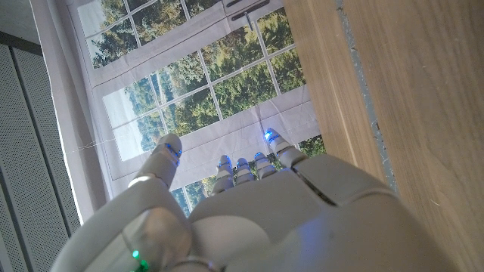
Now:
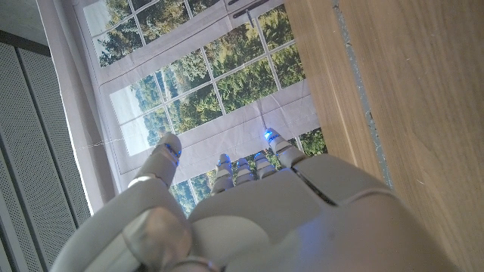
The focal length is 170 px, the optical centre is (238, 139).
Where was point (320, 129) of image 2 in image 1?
[320, 136]
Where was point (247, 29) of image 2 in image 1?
[246, 32]
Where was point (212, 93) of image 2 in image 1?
[209, 97]
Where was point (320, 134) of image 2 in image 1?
[320, 142]
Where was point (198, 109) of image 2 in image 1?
[194, 113]
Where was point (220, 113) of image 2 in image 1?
[217, 118]
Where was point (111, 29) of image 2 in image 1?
[106, 29]
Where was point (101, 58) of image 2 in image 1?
[95, 59]
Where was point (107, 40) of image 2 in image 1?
[102, 41]
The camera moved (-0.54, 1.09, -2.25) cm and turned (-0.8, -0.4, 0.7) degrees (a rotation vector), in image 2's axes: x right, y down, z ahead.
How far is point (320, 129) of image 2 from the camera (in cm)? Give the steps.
Match in image 1: (320, 136)
Lens distortion: small
Corrected for the turn = (320, 136) rotated by (0.8, 0.4, -0.7) degrees = (321, 133)
Parallax in y = 133 − 129 = 4 px, too small to triangulate
Depth ≈ 53.6 cm
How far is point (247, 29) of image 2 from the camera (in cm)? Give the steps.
Match in image 1: (246, 32)
Lens distortion: small, but non-square pixels can throw off triangulation
Depth ≈ 55.3 cm
